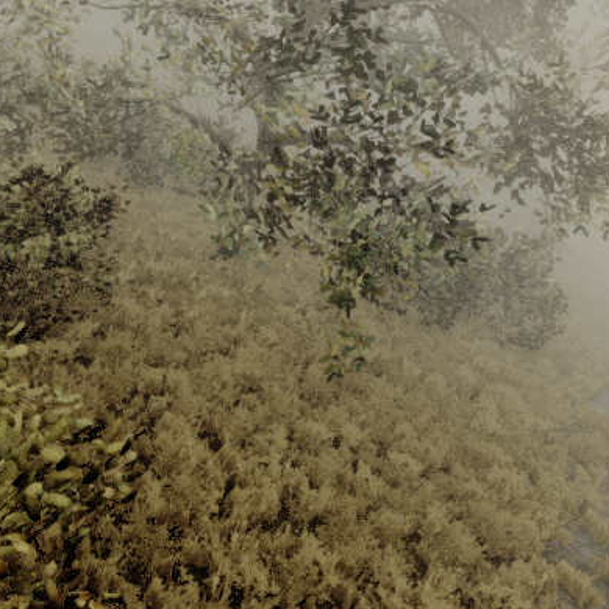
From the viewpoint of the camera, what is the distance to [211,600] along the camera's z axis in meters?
5.59

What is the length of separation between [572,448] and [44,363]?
35.7ft

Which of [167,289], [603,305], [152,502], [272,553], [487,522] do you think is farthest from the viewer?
[603,305]

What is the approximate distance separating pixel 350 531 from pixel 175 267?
6538mm

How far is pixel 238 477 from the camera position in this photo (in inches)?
282

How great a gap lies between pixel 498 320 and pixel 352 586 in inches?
554

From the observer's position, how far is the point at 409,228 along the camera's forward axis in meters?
11.1

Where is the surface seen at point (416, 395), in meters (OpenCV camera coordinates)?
(2.36, 1.85, 11.02)

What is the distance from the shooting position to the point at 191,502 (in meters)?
6.22

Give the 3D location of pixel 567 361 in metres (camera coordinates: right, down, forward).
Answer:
(8.67, 1.75, 17.09)

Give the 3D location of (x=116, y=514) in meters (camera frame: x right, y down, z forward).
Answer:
(-2.18, 2.38, 6.13)

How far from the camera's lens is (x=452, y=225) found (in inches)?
258

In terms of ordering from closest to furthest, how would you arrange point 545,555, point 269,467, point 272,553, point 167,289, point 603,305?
point 272,553, point 269,467, point 545,555, point 167,289, point 603,305

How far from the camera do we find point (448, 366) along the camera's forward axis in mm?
13079

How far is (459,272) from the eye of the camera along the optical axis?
1290 centimetres

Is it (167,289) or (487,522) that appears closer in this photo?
(487,522)

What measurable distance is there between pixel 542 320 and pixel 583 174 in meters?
7.57

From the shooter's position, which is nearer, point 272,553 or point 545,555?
point 272,553

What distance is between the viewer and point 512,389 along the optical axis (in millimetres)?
12529

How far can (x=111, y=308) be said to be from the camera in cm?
913

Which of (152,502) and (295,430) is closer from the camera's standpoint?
(152,502)

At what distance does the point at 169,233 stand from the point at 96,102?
148 inches
